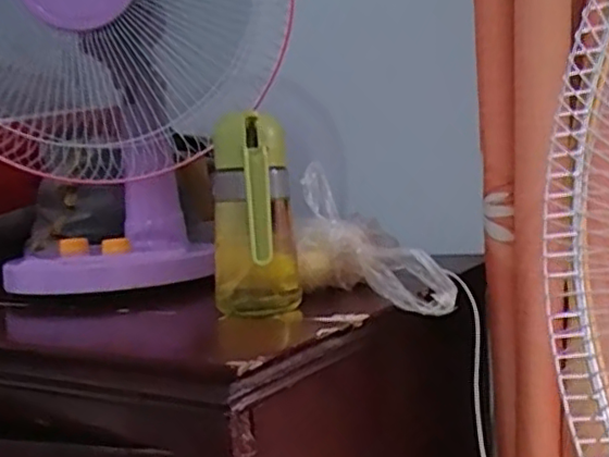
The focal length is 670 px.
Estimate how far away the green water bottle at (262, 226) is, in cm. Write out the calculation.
Endpoints: (254, 111), (258, 315)
Actual span ≈ 17.4 cm
Apparent span = sqrt((258 - 254)^2 + (315 - 111)^2) = 204 px
Distance = focal length * actual span / apparent span = 670 * 17.4 / 204 = 57.1 cm
